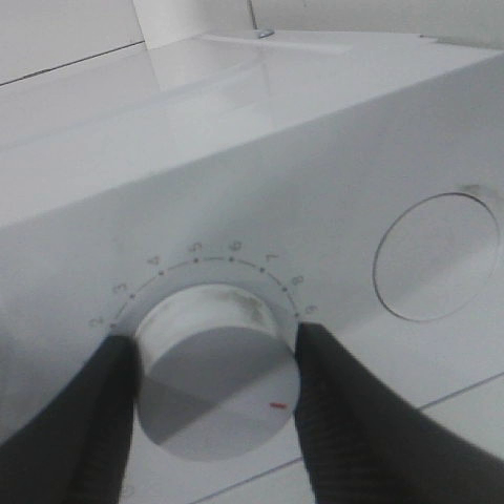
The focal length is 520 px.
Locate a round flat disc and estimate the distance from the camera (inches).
column 438, row 257, 5.3 inches

